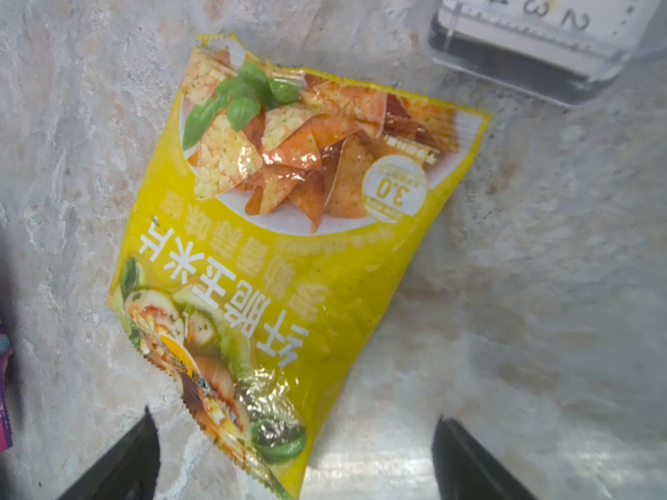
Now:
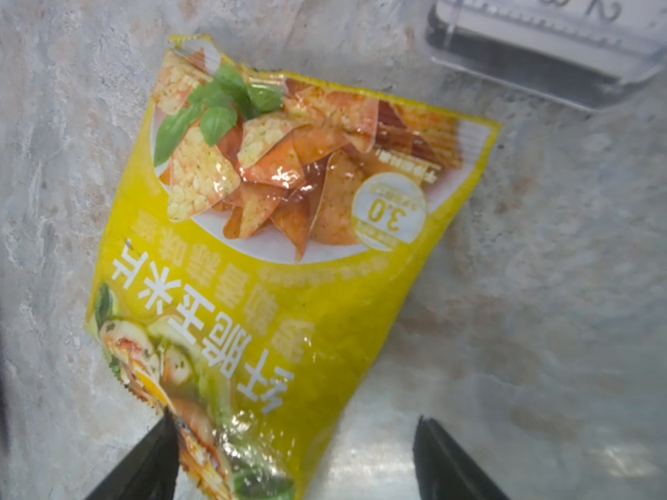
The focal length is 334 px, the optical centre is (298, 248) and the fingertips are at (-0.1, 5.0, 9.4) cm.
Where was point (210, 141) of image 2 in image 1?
[236, 127]
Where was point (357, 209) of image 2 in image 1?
[367, 187]
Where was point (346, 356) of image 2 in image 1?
[355, 316]
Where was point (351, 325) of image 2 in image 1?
[360, 287]
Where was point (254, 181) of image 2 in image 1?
[275, 163]
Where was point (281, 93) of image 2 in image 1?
[300, 87]
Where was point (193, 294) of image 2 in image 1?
[215, 265]
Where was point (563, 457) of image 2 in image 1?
[542, 405]
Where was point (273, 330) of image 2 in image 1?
[290, 293]
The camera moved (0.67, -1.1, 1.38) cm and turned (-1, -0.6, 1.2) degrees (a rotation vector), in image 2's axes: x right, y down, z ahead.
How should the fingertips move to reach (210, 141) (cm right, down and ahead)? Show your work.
Same point in image 1: (236, 127)
Lens distortion: small
With the camera's turn undone = (236, 127) rotated by (1, 0.6, -1.2) degrees = (237, 122)
Shift in x = 237 − 210 = 27 px
Pixels from centre = 237 − 298 = -61 px
Depth = (focal length × move right − pixels from centre × move ahead) ÷ shift = (334 × 0.67 − (-61) × 1.38) ÷ 27 = (223.78 − (-84.18)) ÷ 27 = 307.96 ÷ 27 = 11.4 cm
Right of the camera ≈ -3.0 cm
Down from the camera ≈ -3.4 cm
Offset = (right, down, depth) − fingertips = (-3.0, -3.4, 11.4) − (-0.1, 5.0, 9.4) = (-2.9, -8.4, 2.0) cm
Between the fingers? no
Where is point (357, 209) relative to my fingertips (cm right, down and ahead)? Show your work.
Same point in image 1: (367, 187)
Lens distortion: small, but non-square pixels can throw off triangulation
Depth ≈ 9.9 cm
Right of the camera = (x − centre x) × depth ÷ focal length = (357 − 298) × 9.9 ÷ 334 = 1.7 cm
Down from the camera = (y − centre y) × depth ÷ focal length = (209 − 248) × 9.9 ÷ 334 = -1.2 cm
Offset = (right, down, depth) − fingertips = (1.7, -1.2, 9.9) − (-0.1, 5.0, 9.4) = (1.8, -6.2, 0.5) cm
Between the fingers? no
